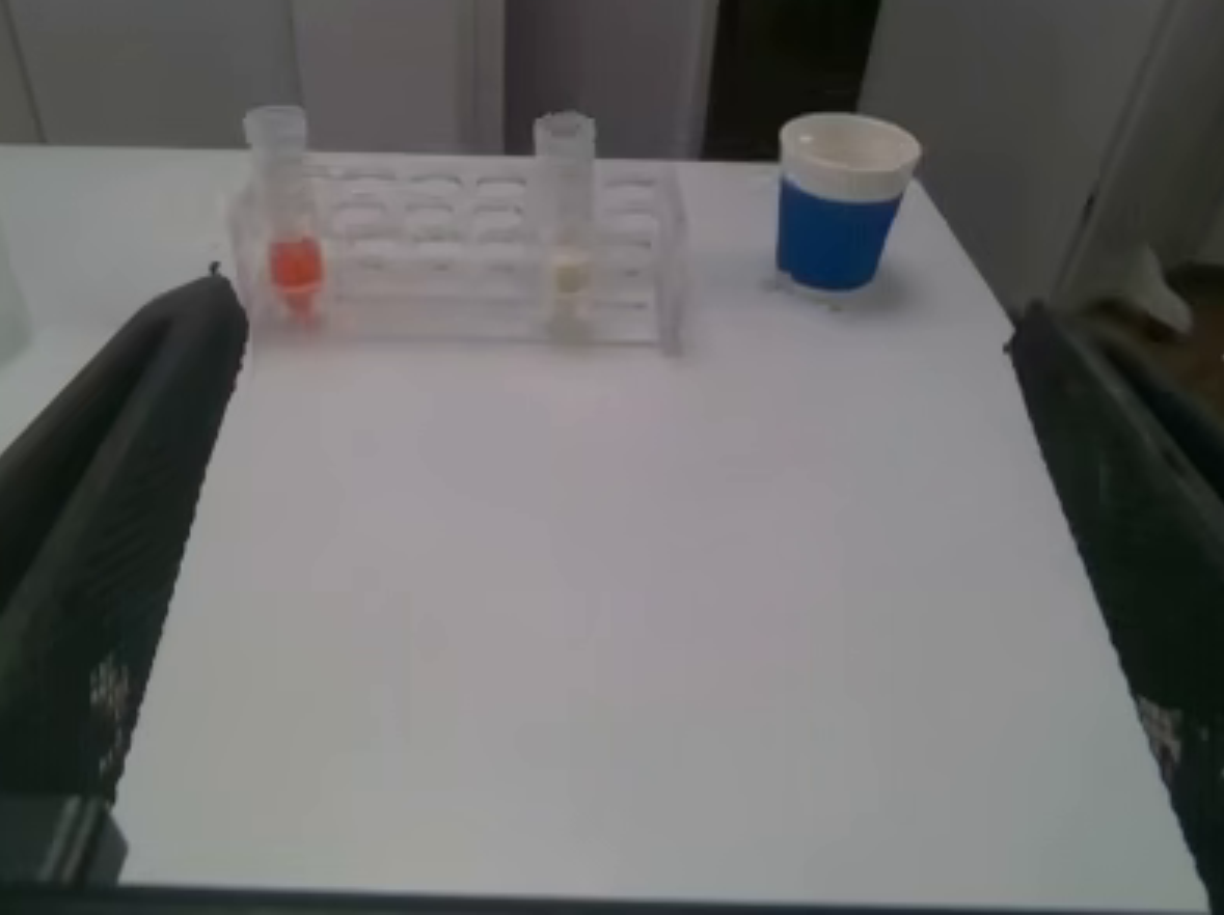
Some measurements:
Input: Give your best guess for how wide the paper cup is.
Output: 6.4 cm
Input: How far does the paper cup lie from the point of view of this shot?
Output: 58.5 cm
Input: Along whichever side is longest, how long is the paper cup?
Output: 10.3 cm
